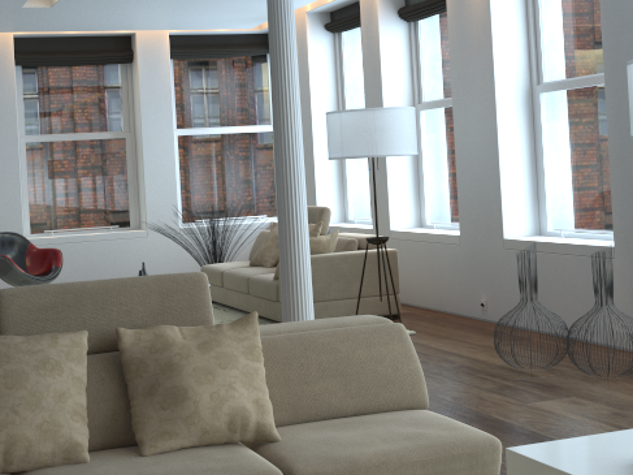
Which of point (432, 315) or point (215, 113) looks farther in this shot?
point (215, 113)

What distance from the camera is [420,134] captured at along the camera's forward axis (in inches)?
428

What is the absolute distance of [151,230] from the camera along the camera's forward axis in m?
13.5

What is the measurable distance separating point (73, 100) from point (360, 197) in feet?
12.2

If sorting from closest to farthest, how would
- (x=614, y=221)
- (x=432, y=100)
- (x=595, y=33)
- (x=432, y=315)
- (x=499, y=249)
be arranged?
(x=614, y=221) → (x=595, y=33) → (x=499, y=249) → (x=432, y=315) → (x=432, y=100)

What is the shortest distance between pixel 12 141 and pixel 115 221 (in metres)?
1.59

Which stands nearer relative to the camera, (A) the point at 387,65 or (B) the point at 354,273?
(B) the point at 354,273

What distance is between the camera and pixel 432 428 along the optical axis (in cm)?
406

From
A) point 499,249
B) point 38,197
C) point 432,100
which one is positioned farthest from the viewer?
point 38,197

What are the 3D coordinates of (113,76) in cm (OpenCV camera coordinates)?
(-243, -193, 1363)

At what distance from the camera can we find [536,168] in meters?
9.10

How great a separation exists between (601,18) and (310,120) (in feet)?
17.5

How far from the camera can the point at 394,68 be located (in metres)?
10.9

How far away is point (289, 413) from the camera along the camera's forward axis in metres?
4.21

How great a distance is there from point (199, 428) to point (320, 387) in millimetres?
563

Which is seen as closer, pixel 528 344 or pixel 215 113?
pixel 528 344

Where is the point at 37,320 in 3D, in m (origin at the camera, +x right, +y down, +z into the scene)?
(-0.98, 0.29, 4.05)

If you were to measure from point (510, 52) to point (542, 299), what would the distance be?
76.3 inches

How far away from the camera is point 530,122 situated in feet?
29.7

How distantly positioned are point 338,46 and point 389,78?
1891 mm

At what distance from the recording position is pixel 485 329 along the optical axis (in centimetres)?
890

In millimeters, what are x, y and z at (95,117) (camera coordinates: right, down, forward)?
(-2630, -1422, 13565)

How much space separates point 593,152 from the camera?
8392 mm
